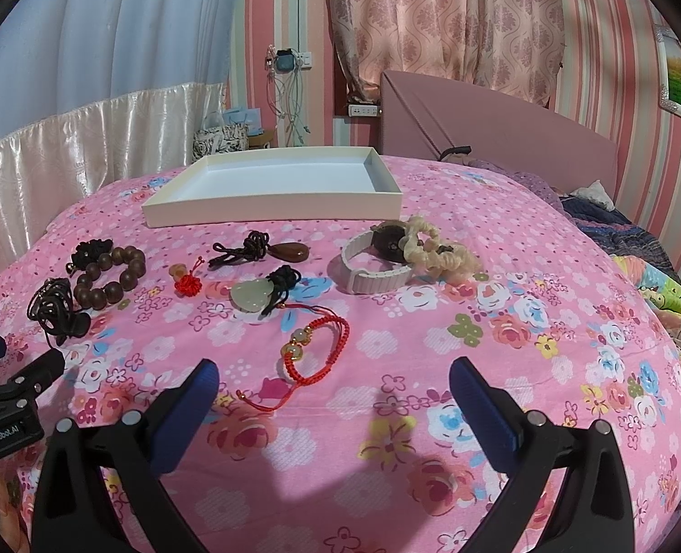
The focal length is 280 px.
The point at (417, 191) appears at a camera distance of 0.390 m.
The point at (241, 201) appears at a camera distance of 0.297 m.
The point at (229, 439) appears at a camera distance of 0.122 m.
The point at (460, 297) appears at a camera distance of 0.216 m.
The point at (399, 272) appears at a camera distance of 0.214 m.
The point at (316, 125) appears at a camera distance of 1.275 m.
